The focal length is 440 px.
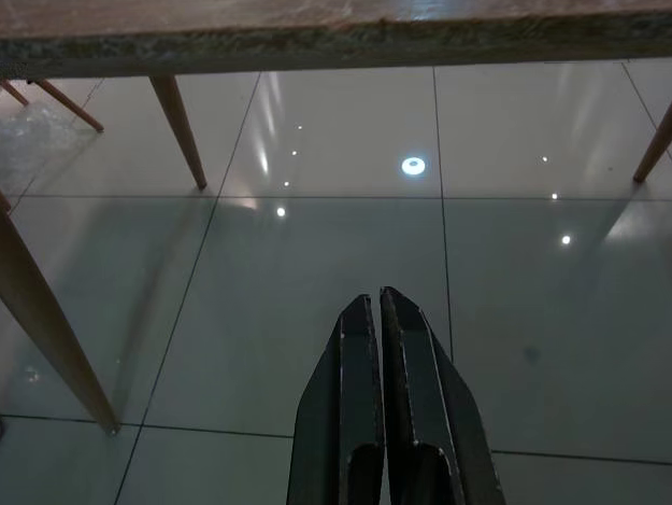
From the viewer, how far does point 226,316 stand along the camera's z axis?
3.088 feet

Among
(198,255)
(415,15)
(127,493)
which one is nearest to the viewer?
(415,15)

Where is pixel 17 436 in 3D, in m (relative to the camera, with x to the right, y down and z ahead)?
(-0.590, 0.341, 0.816)

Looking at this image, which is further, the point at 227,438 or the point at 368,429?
the point at 227,438

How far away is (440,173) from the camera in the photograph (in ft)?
3.748

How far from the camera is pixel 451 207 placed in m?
1.072

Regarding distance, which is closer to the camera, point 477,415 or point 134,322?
point 477,415

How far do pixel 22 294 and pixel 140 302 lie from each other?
0.488 metres

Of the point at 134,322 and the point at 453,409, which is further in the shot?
the point at 134,322

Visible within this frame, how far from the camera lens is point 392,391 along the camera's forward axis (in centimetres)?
7.9

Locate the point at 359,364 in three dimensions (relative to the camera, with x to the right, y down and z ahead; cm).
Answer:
(0.4, 2.0, 7.8)

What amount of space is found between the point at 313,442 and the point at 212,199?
44.73 inches

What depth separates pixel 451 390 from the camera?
3.03 inches

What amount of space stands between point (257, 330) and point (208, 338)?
103 millimetres

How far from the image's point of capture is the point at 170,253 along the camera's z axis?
41.47 inches

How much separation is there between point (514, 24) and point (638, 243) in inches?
36.65

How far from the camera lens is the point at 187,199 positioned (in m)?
1.154

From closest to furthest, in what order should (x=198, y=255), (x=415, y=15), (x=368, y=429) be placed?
(x=368, y=429) → (x=415, y=15) → (x=198, y=255)

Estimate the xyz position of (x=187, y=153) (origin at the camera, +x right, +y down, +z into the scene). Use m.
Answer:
(-0.353, -0.235, 1.045)

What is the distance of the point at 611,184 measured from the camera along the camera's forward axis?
1.068 m

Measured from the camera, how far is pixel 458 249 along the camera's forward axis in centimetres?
99.7

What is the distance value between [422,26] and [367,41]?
30 millimetres

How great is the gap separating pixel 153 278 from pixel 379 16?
91.7cm
